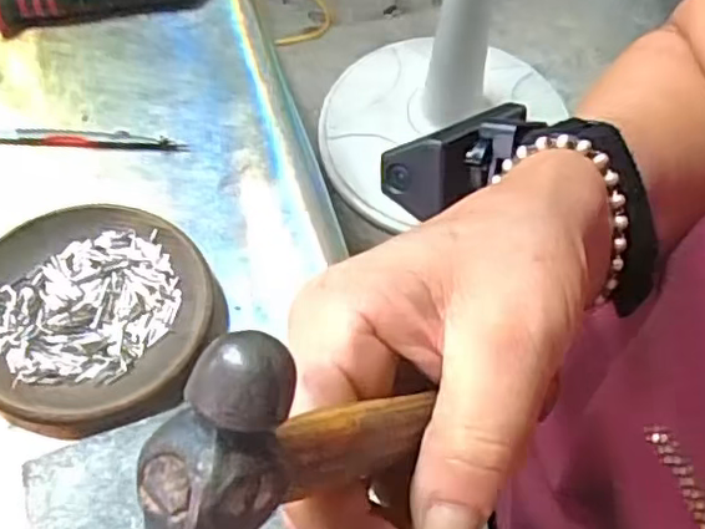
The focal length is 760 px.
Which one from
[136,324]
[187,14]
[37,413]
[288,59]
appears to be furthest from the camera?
[288,59]

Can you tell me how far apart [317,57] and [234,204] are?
34.09 inches

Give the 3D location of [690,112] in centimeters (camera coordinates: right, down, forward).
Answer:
(13.1, -5.9, 29.6)

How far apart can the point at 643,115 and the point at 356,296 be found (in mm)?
168

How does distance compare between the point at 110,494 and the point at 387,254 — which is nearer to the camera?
the point at 387,254

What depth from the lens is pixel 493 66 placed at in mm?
1140

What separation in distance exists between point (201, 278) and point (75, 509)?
13.2 cm

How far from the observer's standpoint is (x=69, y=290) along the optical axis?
36.6 centimetres

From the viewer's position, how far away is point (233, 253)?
39.1 cm

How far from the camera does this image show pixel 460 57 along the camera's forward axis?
3.142 ft

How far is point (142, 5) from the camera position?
18.69 inches

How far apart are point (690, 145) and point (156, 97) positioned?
291mm

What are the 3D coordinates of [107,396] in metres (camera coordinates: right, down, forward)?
(-0.107, 0.058, 0.331)

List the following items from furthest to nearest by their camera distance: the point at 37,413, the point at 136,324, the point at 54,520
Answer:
the point at 136,324 > the point at 37,413 > the point at 54,520

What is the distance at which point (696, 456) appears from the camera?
0.239 meters

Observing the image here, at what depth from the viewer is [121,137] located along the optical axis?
1.379 ft

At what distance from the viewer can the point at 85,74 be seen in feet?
1.466

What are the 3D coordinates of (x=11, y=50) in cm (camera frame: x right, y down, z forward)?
(-20.3, -12.8, 45.7)

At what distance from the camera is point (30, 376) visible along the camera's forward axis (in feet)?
1.106

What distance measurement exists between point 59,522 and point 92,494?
0.014 meters

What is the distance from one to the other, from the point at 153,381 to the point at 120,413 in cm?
2.0

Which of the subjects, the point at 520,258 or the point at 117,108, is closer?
the point at 520,258

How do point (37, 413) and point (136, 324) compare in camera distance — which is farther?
point (136, 324)
